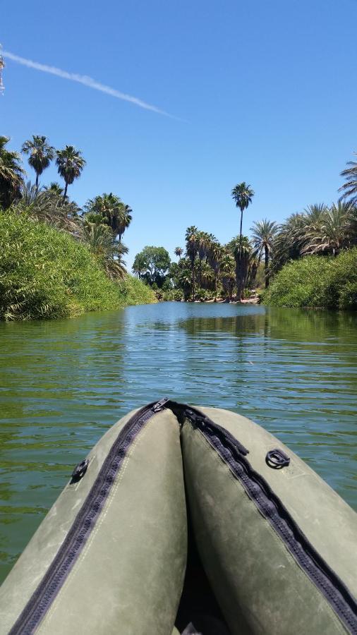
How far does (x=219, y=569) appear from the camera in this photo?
6.48ft

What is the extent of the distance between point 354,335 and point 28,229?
15.8m

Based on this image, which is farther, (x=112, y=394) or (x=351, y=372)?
(x=351, y=372)

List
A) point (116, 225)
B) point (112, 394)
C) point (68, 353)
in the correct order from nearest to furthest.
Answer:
point (112, 394) → point (68, 353) → point (116, 225)

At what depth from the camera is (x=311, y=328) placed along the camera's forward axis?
20.0 meters

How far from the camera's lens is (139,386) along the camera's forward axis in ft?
26.2

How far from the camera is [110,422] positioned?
5777 millimetres

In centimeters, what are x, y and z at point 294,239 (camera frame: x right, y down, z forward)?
(1384, -929, 6106)

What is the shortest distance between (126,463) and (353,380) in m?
7.33

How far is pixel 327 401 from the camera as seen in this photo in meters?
7.05

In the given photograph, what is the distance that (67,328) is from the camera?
1894 cm

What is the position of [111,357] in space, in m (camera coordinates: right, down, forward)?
(-1.50, 0.90, 11.55)

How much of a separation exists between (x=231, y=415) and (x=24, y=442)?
334cm

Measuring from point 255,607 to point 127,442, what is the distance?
2.52 feet

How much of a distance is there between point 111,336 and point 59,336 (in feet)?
6.11

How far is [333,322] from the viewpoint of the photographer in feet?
76.2

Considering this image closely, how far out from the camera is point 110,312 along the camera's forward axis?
3728 cm

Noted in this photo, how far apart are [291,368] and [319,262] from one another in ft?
140

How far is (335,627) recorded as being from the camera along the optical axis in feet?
5.24

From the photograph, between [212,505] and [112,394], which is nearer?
[212,505]

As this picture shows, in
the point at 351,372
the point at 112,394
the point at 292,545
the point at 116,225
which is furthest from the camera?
the point at 116,225

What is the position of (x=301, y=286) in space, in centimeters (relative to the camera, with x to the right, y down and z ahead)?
(1140, -291, 4744)

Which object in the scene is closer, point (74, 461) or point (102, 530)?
point (102, 530)
